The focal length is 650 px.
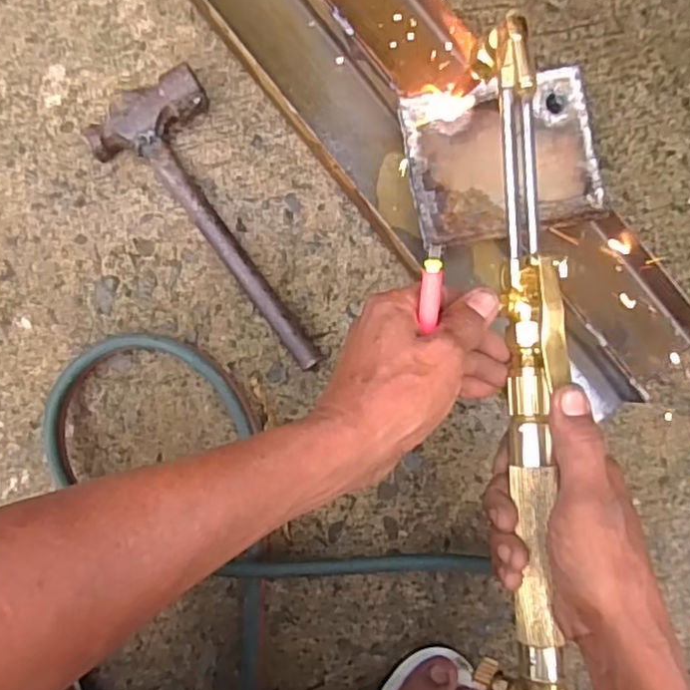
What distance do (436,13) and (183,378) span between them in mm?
362

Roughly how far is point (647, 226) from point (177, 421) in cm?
43.2

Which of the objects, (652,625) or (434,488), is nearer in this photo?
(652,625)

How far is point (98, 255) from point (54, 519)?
0.348 metres

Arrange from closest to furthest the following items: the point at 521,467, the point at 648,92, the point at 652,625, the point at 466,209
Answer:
the point at 652,625 → the point at 521,467 → the point at 466,209 → the point at 648,92

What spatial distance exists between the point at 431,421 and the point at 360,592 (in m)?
0.264

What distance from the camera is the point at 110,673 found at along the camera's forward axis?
1.731 feet

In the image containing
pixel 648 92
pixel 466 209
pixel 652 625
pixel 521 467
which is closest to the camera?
pixel 652 625

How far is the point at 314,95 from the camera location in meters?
0.550

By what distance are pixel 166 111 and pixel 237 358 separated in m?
0.207

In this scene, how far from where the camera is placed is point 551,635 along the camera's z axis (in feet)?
1.209

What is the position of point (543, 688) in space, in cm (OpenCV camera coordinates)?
(11.3, 19.6, 36.8)

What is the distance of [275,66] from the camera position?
549mm

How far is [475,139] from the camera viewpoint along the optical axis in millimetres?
512

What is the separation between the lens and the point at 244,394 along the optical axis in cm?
54.0

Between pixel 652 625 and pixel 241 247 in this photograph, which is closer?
pixel 652 625

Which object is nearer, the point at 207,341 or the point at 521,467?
the point at 521,467

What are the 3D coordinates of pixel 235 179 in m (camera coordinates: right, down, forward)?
(-0.092, -0.138, 0.546)

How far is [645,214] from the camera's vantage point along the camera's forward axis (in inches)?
22.39

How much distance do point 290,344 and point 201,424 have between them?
0.103 meters

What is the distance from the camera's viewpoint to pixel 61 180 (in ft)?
1.789

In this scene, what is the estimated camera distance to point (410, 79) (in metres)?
0.548

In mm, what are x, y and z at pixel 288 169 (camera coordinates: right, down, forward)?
(-48, -148, 549)
